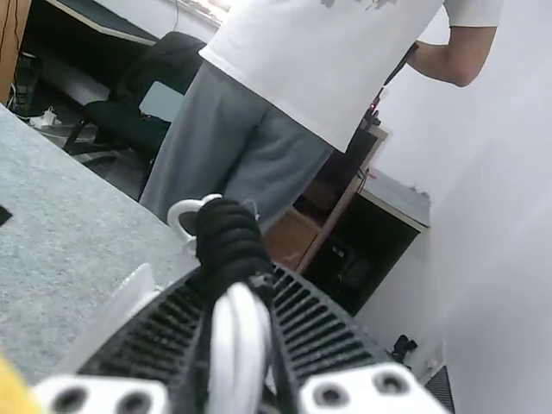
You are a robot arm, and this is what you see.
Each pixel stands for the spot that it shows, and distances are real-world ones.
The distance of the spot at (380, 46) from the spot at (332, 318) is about 0.72 m.
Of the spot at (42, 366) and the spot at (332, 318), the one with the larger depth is the spot at (42, 366).
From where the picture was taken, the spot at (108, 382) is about 0.08 m away.
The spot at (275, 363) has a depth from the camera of 0.10 m.
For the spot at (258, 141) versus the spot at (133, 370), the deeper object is the spot at (258, 141).
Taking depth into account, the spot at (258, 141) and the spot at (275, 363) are 0.72 m apart.
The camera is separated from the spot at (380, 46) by 0.72 m.
